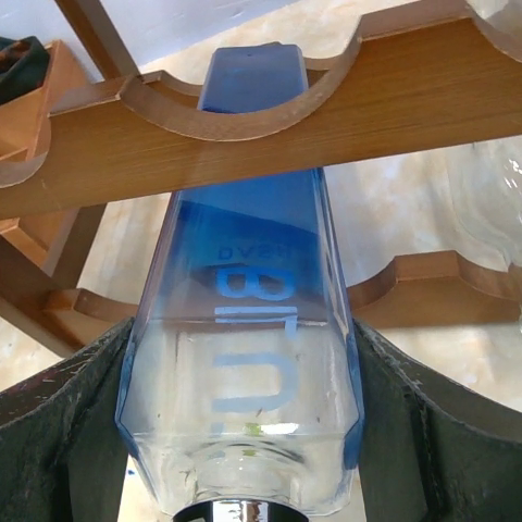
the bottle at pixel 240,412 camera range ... 10 centimeters
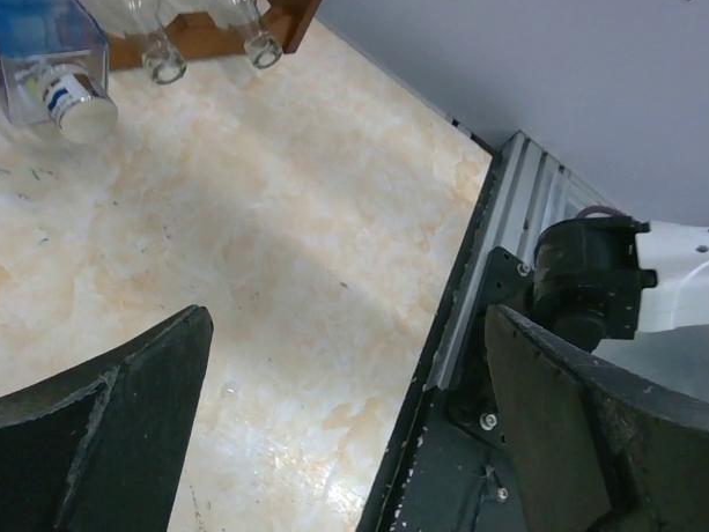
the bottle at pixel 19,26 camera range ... 28 centimeters
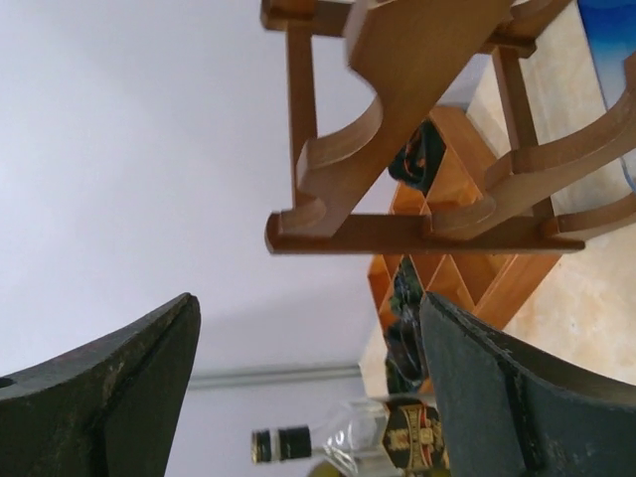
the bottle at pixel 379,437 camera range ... 38 centimeters
